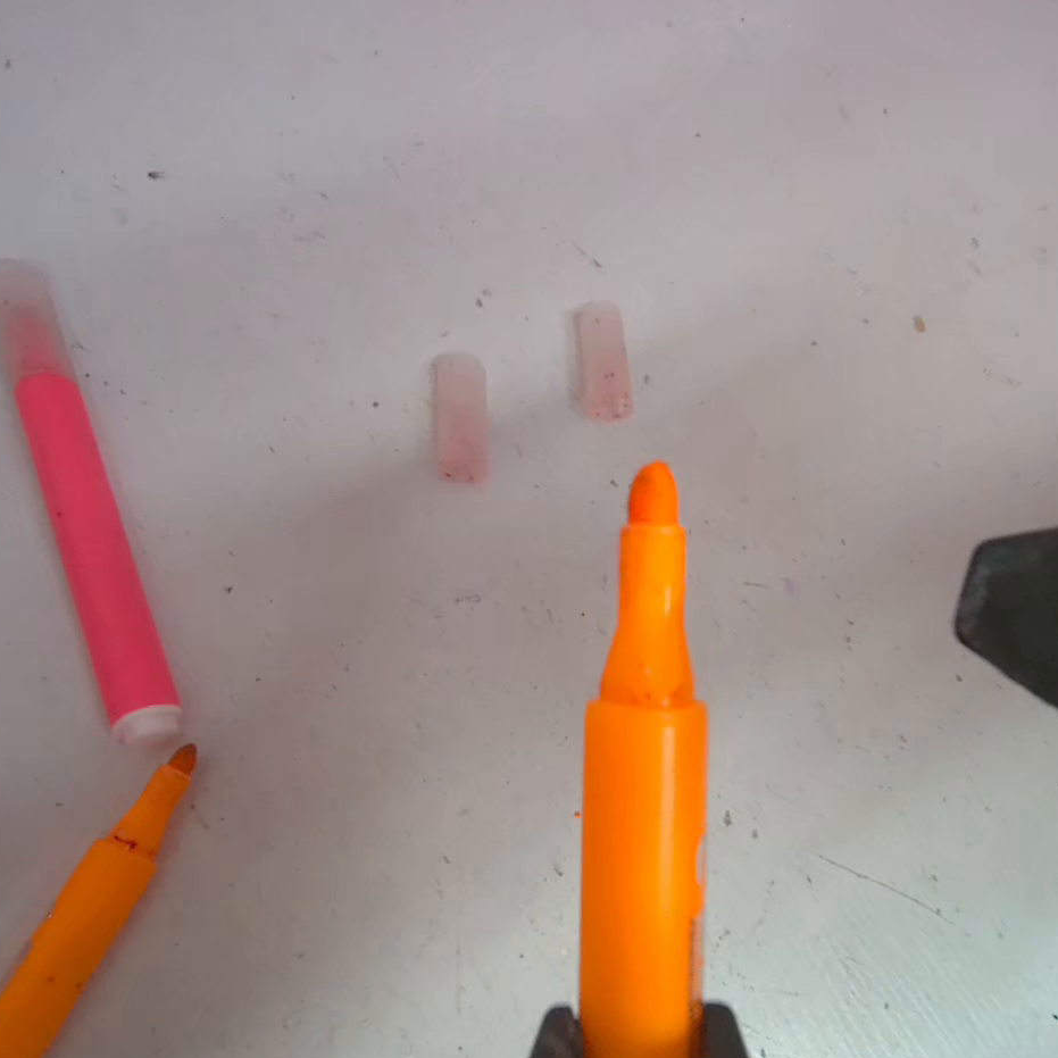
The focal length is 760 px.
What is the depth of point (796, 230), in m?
0.320
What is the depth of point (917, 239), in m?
0.341
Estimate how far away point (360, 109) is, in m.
0.276
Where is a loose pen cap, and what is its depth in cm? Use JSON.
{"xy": [461, 418], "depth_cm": 24.0}
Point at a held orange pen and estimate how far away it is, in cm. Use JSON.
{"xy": [643, 805], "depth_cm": 8.2}
